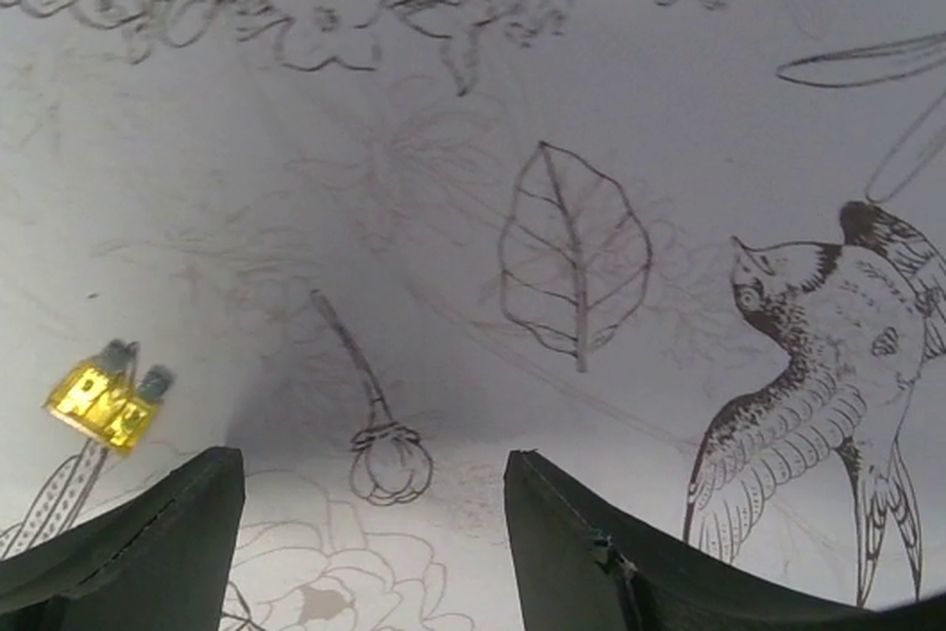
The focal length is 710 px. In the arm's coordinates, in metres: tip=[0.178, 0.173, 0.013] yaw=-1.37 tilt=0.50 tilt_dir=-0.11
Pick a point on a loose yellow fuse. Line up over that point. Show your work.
Loose yellow fuse: at (102, 404)
Where the gripper would land: (353, 449)
Error right in the image ≈ -0.051 m
Error up in the image ≈ 0.015 m
Image right, in the arm's axes = (cos(yaw), sin(yaw)) = (cos(-1.37), sin(-1.37)) = (0.199, -0.980)
Image up, in the arm's axes = (-sin(yaw), cos(yaw)) = (0.980, 0.199)
Move = error right * image right + error up * image up = -0.051 * (0.199, -0.980) + 0.015 * (0.980, 0.199) = (0.005, 0.053) m
Goal = tip + move = (0.178, 0.173) + (0.005, 0.053) = (0.183, 0.226) m
Length of the move = sqrt(0.005^2 + 0.053^2) = 0.053 m
Lined up already (within 0.02 m)? 0.053 >= 0.02, so no
